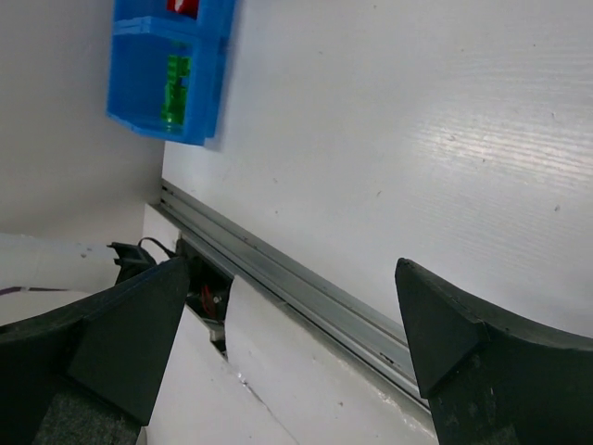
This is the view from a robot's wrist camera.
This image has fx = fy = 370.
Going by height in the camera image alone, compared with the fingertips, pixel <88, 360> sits lower.
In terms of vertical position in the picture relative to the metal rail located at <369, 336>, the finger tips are further up.
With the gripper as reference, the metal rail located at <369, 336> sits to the right.
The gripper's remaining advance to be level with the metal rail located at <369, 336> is 6 centimetres.
